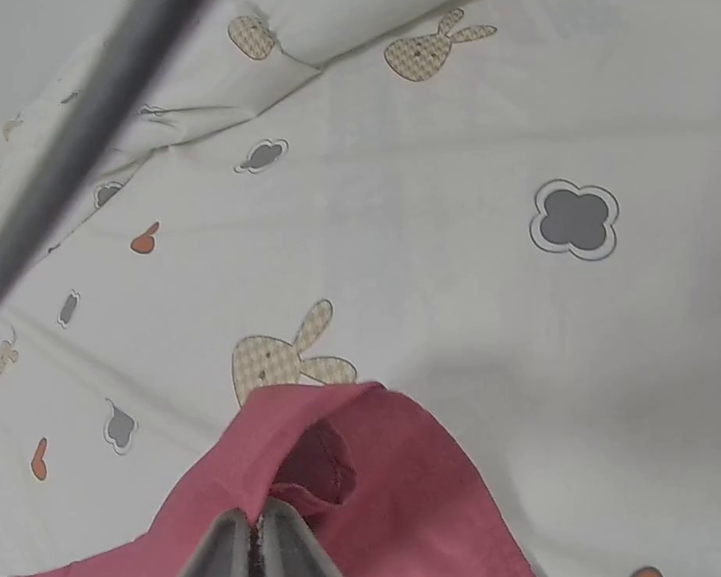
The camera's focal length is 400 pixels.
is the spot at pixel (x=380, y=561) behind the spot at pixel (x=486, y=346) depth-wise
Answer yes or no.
no

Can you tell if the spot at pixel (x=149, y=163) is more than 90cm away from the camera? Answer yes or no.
no

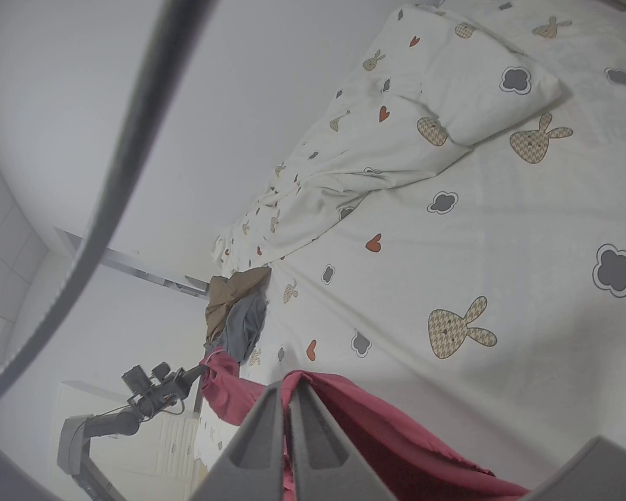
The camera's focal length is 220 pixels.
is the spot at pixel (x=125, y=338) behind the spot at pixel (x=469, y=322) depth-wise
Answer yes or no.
yes

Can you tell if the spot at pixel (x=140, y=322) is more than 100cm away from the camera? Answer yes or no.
yes

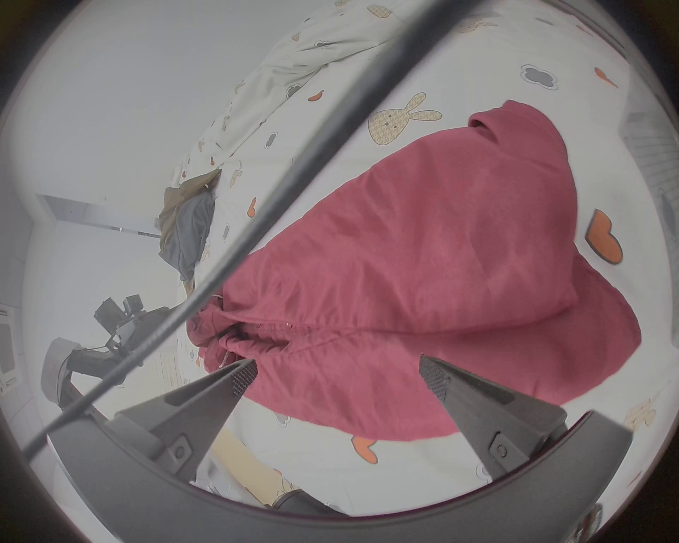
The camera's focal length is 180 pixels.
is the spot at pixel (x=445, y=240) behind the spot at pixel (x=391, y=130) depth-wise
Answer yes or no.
no

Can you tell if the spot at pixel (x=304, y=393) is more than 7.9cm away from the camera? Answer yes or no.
yes

